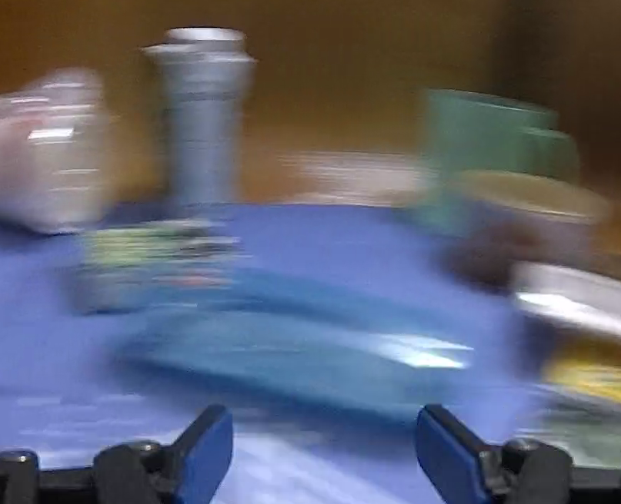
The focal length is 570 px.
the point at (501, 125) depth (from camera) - 14.3 in
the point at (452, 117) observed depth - 14.6 in
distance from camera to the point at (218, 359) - 8.8 in
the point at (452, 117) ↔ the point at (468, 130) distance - 0.5 in
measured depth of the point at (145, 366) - 9.0 in
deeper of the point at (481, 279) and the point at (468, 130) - the point at (468, 130)
